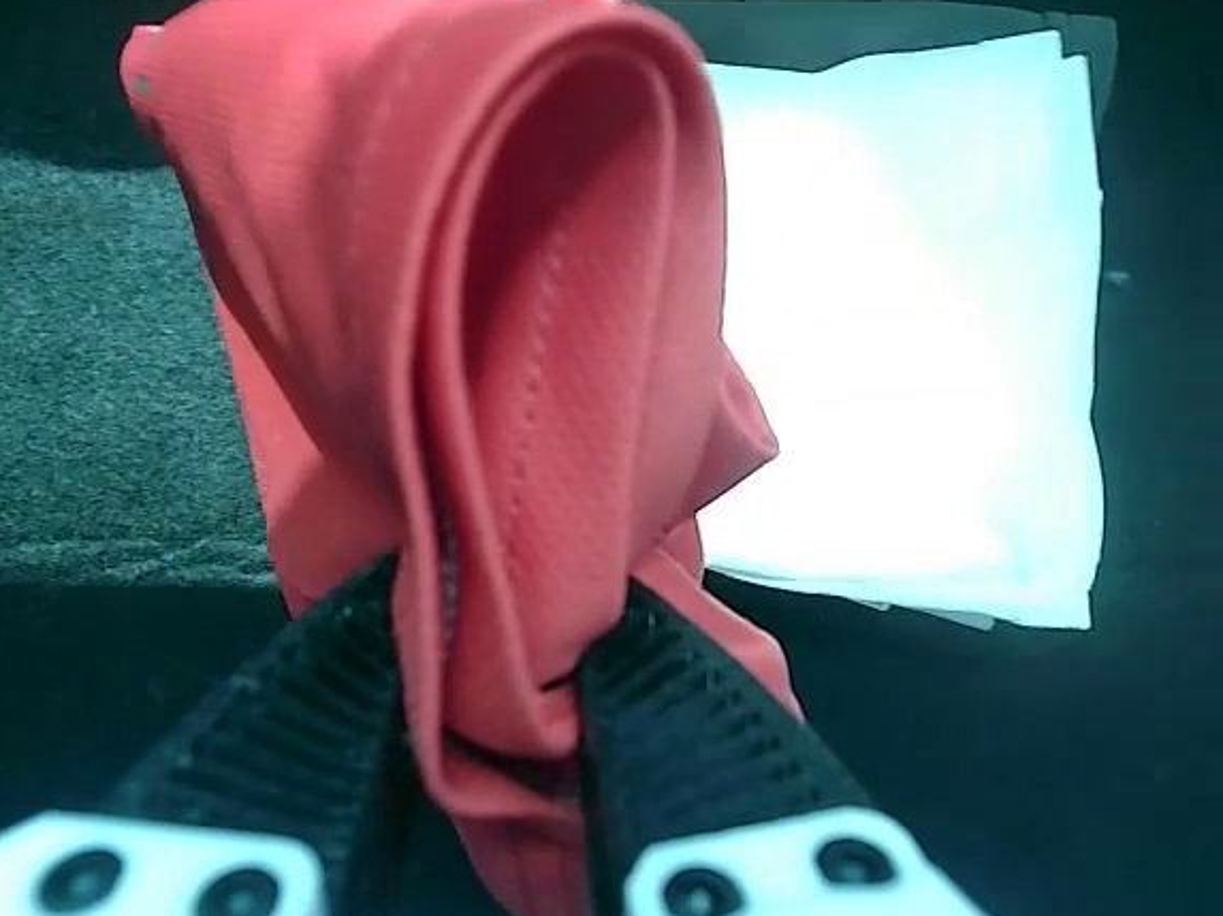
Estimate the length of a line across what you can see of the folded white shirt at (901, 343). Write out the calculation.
True span ≈ 15.9 cm
Edges: (901, 54), (901, 603)
Span in pixels = 603 - 54 = 549 px
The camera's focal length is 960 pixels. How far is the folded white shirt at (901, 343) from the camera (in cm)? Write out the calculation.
Distance from the camera = focal length * true span / span in pixels = 960 * 15.9 / 549 = 27.8 cm
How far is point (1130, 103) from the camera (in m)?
0.300
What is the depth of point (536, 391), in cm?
10.3
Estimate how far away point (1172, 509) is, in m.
0.302
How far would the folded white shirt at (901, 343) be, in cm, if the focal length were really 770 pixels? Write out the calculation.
Distance from the camera = focal length * true span / span in pixels = 770 * 15.9 / 549 = 22.3 cm
